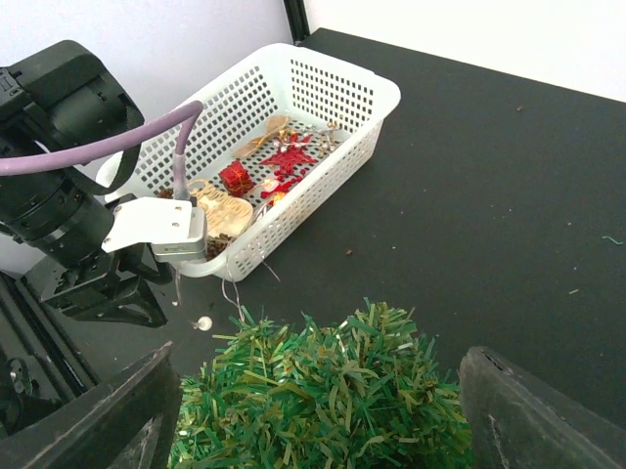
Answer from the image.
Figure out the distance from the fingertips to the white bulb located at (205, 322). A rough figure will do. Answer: about 399 millimetres
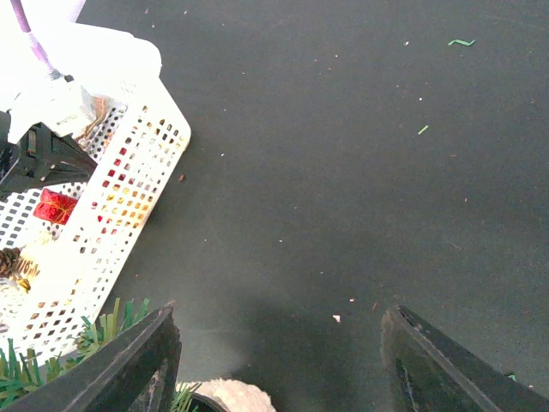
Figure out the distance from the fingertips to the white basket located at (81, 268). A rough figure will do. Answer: about 272 millimetres
